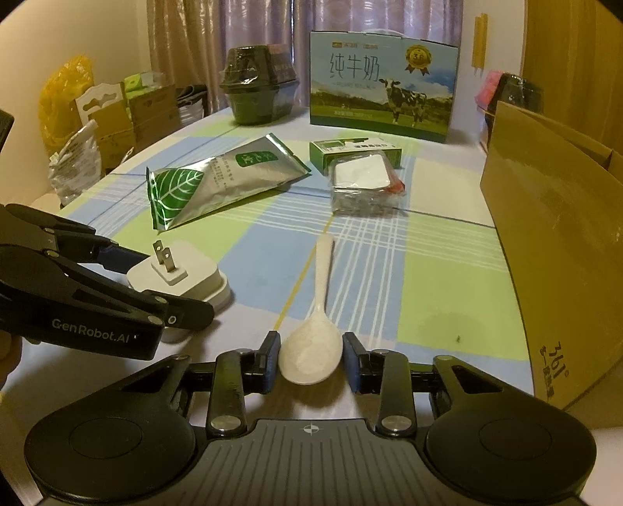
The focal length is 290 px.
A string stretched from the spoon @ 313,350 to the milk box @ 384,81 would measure 50.4 centimetres.
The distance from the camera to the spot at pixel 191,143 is 47.6 centimetres.
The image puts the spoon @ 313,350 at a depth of 13.2 centimetres.
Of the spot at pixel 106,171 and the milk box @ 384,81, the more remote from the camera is the spot at pixel 106,171.
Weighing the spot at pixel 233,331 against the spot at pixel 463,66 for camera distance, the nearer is the spot at pixel 233,331.
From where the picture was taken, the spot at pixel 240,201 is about 31.0 centimetres away.
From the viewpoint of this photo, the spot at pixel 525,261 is 19.0 centimetres away.
